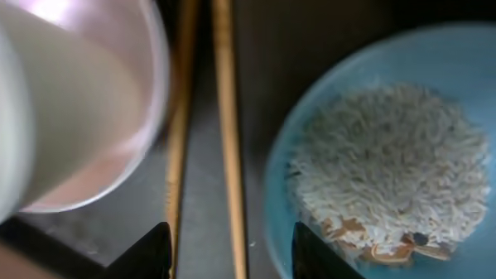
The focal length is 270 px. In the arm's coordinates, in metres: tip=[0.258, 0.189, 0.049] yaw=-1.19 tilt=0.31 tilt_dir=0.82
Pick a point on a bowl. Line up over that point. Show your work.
Bowl: at (440, 57)
Spot straight below the gripper: (242, 193)
Offset right in the image ≈ 0.084 m
Offset up in the image ≈ 0.071 m
Image right, in the arm's axes = (cos(yaw), sin(yaw)) = (cos(-1.19), sin(-1.19)) = (0.372, -0.928)
Image up, in the arm's axes = (-sin(yaw), cos(yaw)) = (0.928, 0.372)
Move = offset right × image right + offset up × image up = 0.084 × (0.372, -0.928) + 0.071 × (0.928, 0.372) = (0.097, -0.052) m
New position = tip + move = (0.258, 0.189) + (0.097, -0.052) = (0.355, 0.137) m
Distance to move = √(0.097² + (-0.052)²) = 0.110 m
Lined up before moving (within 0.02 m)? 0.110 ≥ 0.02, so no
